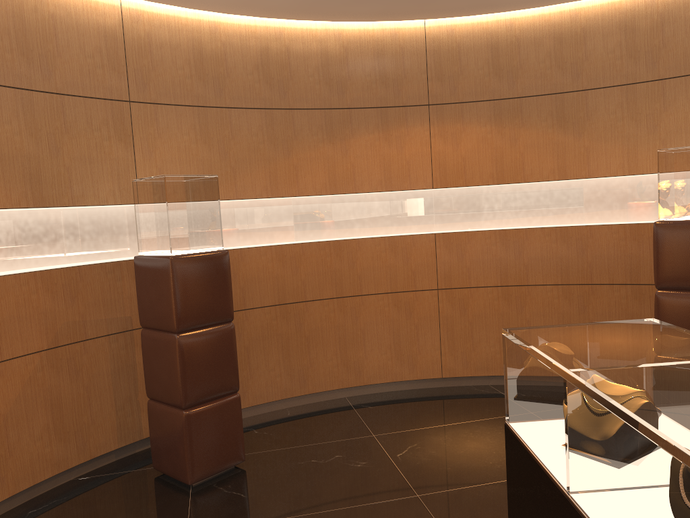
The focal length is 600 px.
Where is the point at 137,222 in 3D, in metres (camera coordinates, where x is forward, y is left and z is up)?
(3.94, 1.37, 0.24)

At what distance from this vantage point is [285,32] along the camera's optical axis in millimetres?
5051

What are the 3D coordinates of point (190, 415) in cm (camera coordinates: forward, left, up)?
(377, 98, -99)

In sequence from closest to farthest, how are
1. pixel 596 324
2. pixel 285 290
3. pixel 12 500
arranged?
1. pixel 596 324
2. pixel 12 500
3. pixel 285 290

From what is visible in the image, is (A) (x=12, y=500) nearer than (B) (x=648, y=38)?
Yes

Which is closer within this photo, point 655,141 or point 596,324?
point 596,324

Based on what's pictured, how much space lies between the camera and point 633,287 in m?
5.07

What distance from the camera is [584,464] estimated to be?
1.62 meters

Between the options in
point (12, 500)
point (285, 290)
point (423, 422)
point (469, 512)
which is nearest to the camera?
point (469, 512)

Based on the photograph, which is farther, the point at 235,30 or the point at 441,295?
the point at 441,295

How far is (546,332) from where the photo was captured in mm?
2210

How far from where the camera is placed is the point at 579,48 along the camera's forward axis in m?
5.06

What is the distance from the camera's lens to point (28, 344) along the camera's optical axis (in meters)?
3.77

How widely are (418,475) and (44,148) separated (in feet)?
10.5

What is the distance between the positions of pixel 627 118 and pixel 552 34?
0.96 m

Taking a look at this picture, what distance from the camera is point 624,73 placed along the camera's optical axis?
494cm

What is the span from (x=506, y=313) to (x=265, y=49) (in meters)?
3.13

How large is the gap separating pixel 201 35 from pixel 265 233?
1655 mm

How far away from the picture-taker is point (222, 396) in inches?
157

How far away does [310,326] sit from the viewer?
5.29 metres

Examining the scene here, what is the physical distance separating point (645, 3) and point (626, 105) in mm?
800

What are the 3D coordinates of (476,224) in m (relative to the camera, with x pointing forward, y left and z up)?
(5.42, -1.19, 0.31)

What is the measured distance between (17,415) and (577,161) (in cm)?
465
